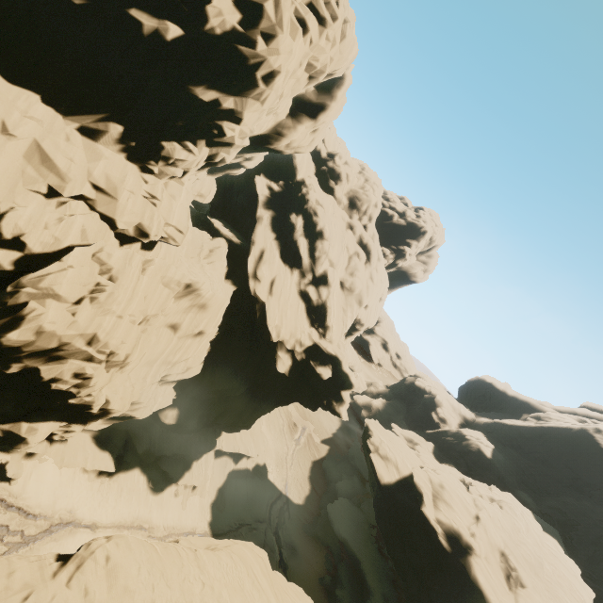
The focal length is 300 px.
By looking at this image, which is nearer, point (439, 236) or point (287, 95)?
point (287, 95)

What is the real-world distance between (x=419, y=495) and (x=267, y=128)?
137 ft

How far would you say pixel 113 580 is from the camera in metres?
13.8

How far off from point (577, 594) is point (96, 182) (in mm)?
63357

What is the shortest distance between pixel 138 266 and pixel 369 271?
32.0 metres

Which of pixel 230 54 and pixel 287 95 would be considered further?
pixel 287 95

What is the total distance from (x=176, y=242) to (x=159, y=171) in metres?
4.21

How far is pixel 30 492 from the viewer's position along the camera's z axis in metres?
21.2

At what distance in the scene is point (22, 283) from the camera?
13039 millimetres

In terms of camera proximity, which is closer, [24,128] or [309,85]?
[24,128]

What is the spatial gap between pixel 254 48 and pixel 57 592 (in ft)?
88.3

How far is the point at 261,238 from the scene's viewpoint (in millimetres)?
34656

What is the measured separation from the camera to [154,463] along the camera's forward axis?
30.8m

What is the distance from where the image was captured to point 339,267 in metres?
39.7

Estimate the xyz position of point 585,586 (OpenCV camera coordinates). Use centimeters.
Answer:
(3563, 3574, 3781)

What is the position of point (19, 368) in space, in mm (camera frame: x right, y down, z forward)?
(-14829, 3540, 15844)

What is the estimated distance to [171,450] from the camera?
32344 mm

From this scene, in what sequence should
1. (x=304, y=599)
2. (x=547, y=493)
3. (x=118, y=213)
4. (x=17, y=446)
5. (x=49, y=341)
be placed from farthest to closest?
(x=547, y=493) → (x=304, y=599) → (x=17, y=446) → (x=118, y=213) → (x=49, y=341)

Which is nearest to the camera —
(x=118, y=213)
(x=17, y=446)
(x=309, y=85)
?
(x=118, y=213)

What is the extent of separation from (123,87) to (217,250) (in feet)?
53.6

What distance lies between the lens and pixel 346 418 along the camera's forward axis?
3531cm

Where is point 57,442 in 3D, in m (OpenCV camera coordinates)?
(-19.48, 11.26, 24.11)

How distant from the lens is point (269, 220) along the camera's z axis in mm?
37000
